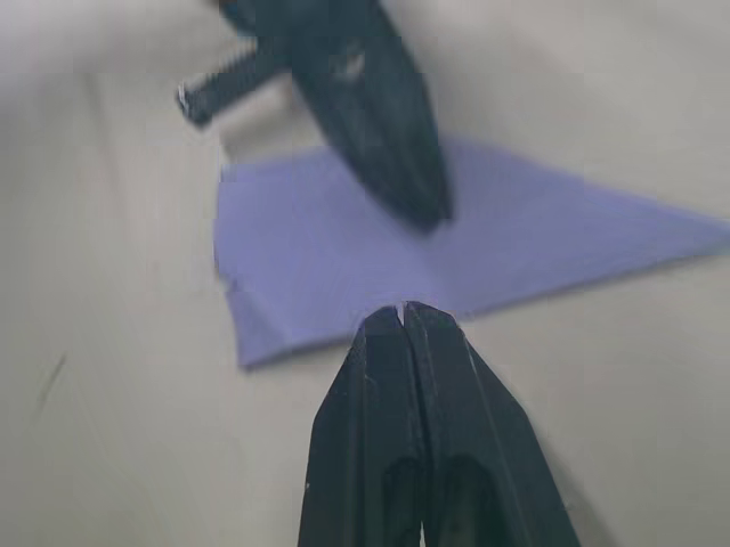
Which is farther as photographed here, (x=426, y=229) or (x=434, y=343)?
(x=426, y=229)

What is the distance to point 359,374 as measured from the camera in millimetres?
70

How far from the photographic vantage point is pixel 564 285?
0.125m

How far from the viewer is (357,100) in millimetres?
137

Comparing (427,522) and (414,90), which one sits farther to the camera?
(414,90)

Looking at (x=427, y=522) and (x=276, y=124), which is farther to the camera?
(x=276, y=124)

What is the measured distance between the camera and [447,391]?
6.5cm

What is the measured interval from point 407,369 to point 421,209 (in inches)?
2.79

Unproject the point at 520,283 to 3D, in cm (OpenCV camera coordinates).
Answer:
(4.5, 0.4, 12.7)

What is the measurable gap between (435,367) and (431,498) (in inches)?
0.72

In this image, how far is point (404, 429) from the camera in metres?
0.061

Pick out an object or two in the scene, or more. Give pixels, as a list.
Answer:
- paper (307, 258)

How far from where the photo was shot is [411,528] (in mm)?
61

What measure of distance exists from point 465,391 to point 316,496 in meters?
0.026

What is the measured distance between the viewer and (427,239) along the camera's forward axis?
14.0 cm

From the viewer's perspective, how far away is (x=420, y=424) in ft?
0.208

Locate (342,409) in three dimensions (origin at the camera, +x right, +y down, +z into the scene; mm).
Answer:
(-3, 20, 66)
